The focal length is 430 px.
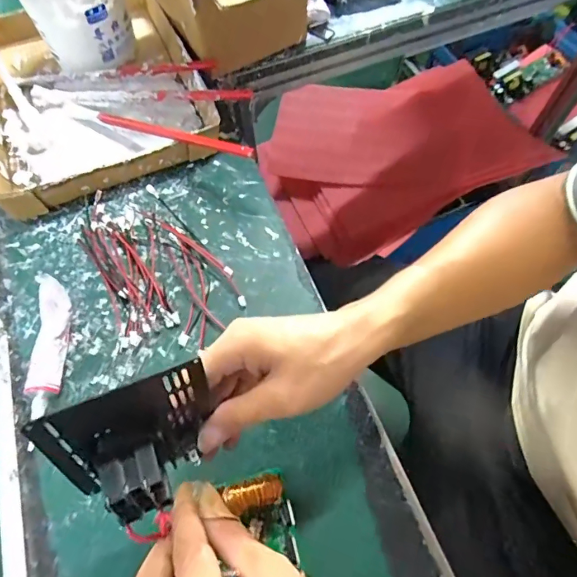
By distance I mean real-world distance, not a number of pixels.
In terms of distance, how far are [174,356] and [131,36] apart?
1.382 feet

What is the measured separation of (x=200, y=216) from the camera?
1.379ft

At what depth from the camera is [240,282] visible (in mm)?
390

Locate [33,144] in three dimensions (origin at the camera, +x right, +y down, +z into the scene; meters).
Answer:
(-0.286, -0.161, 0.455)

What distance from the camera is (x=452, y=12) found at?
54.5 centimetres

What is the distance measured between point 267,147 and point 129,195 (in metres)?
0.673

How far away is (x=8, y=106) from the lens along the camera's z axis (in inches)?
19.30

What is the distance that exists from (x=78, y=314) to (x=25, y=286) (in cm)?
6.4

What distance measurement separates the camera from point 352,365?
0.268 meters

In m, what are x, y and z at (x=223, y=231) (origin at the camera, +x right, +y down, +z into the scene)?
(-0.063, -0.057, 0.413)

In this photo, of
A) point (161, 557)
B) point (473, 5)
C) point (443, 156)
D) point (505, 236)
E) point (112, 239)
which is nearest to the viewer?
point (161, 557)

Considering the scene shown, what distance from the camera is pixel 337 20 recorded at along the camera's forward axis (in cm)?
53.8

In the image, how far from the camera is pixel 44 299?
14.37 inches

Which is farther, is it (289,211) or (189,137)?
(289,211)

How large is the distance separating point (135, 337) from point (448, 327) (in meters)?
0.252

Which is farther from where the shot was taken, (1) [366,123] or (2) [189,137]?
(1) [366,123]

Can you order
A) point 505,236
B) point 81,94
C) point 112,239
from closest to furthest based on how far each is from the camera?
point 505,236, point 112,239, point 81,94

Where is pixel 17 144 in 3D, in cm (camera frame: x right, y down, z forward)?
(-30.7, -16.3, 45.9)

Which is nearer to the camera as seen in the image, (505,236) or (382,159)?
(505,236)

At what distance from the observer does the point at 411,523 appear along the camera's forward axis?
0.321m

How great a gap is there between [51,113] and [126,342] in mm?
312

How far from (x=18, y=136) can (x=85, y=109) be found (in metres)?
0.081

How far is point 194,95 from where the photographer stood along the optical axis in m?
0.445
